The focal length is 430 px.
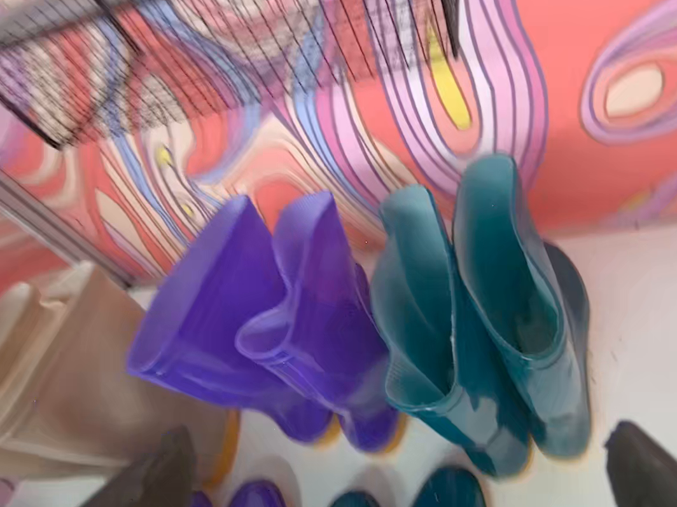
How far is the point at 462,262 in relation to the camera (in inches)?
11.85

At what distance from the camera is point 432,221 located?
32.9 centimetres

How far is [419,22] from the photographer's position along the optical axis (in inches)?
17.24

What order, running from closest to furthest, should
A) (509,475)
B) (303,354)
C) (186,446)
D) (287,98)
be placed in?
(186,446), (303,354), (509,475), (287,98)

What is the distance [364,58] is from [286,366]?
33.4cm

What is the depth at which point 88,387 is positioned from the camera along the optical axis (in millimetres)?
455

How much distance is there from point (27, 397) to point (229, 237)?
19.7 cm

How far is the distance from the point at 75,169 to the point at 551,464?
0.782m

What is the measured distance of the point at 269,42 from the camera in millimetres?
505

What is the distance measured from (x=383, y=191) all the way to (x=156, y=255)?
1.607 feet

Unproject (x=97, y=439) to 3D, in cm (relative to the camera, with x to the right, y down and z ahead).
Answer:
(-22.1, 16.0, 46.6)

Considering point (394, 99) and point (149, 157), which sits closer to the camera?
point (394, 99)

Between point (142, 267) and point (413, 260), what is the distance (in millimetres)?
728

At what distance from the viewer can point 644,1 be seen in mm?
356

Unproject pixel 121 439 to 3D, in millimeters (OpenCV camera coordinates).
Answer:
(-208, 168, 485)

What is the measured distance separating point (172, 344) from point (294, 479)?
27.0cm

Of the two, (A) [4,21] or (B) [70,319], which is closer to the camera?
(B) [70,319]

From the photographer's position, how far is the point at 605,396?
0.435 meters

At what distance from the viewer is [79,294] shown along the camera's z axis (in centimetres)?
45.7

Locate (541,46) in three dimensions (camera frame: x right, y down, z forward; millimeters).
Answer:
(221, -211, 418)

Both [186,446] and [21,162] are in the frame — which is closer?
[186,446]

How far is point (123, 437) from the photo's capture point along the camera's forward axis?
486mm

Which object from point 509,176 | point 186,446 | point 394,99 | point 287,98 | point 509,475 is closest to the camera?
point 186,446
